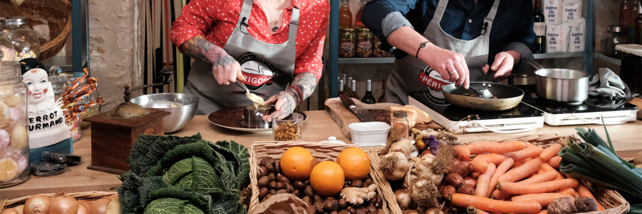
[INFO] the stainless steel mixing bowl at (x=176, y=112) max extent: 0.2 m
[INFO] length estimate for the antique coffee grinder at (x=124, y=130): 0.3 m
